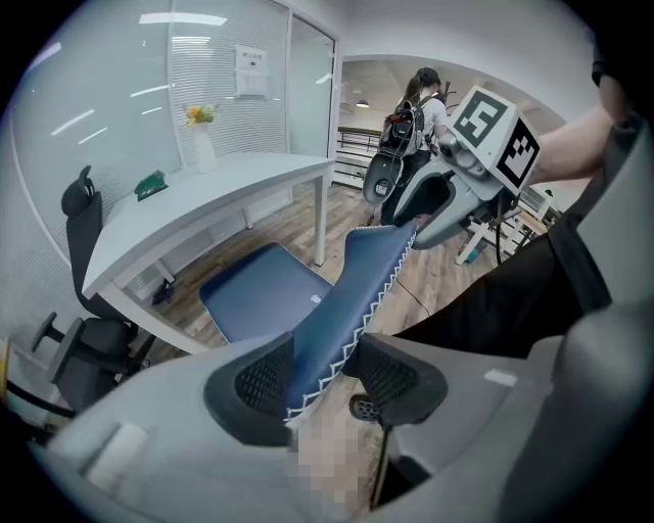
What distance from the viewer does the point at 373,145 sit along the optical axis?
77.82 inches

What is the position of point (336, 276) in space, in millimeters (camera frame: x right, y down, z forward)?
(93, 132, 1141)

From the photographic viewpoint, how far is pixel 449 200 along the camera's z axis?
139 millimetres

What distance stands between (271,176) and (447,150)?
480 millimetres

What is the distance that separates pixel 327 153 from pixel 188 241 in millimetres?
2294

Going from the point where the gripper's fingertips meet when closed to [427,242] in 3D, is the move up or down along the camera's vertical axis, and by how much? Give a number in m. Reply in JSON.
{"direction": "up", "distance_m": 0.073}

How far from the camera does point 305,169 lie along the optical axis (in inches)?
22.41

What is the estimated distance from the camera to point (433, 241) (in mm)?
159

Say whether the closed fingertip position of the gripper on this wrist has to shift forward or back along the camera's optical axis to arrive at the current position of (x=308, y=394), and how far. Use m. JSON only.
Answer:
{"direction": "back", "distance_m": 0.038}

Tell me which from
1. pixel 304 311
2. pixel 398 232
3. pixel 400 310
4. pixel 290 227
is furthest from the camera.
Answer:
pixel 290 227

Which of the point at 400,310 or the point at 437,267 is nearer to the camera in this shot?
the point at 400,310

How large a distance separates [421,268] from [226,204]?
4.712 feet

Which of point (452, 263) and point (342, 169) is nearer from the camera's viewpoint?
point (452, 263)

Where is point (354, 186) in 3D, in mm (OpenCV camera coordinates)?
(510, -1244, 2460)

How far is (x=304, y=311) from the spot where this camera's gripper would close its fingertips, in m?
0.419

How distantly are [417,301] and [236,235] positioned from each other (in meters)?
1.732

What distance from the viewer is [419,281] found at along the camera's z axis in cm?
111.7

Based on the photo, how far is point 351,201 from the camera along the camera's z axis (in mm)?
2110

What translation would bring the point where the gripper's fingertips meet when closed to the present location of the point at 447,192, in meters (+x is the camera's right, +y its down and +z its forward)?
(0.165, -0.147, 0.062)

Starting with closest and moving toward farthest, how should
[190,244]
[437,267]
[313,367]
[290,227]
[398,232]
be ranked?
[313,367]
[398,232]
[190,244]
[437,267]
[290,227]

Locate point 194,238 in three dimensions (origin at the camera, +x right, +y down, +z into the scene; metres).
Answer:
(-1.144, -0.179, 1.112)

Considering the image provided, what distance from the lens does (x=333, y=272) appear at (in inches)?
46.10

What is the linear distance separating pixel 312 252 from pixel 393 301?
0.757 meters

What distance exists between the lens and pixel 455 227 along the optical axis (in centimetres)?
13.9

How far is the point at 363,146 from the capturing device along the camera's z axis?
2075mm

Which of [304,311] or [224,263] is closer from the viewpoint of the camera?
[304,311]

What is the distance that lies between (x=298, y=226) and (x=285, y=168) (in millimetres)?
1068
